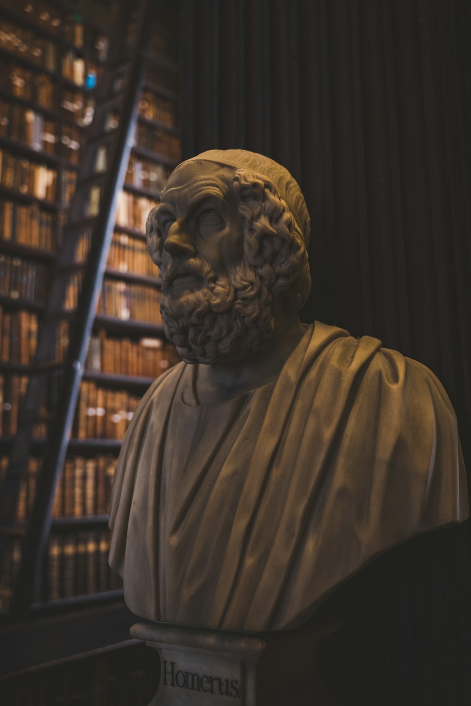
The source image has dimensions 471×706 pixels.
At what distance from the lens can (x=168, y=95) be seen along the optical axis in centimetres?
427

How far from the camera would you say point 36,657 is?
95.1 inches

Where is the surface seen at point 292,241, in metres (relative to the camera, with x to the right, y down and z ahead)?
(0.12, -0.23, 1.32)

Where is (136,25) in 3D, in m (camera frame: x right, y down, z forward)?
(-0.47, -1.56, 3.11)

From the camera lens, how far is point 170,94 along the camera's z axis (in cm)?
429

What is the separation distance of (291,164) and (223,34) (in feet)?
1.84

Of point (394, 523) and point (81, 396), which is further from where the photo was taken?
point (81, 396)

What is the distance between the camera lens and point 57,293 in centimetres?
319

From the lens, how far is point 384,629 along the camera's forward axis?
4.76ft

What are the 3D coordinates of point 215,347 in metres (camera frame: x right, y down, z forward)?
(-0.04, -0.01, 1.34)

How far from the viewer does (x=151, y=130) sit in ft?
13.6

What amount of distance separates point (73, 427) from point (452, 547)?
2396 millimetres

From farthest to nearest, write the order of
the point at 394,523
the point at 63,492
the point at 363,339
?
1. the point at 63,492
2. the point at 363,339
3. the point at 394,523

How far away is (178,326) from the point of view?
1.34 m

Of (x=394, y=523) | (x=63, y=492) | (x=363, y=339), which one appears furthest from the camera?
(x=63, y=492)

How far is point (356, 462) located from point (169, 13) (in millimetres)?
4214

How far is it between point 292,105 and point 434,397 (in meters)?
1.01

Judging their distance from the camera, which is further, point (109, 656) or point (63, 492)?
point (63, 492)

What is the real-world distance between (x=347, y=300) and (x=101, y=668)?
1.96m

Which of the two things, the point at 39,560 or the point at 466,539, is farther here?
the point at 39,560

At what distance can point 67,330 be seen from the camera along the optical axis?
340 cm

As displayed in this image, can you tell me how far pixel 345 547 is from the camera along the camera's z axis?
1.15 m

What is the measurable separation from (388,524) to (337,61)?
1.25 meters
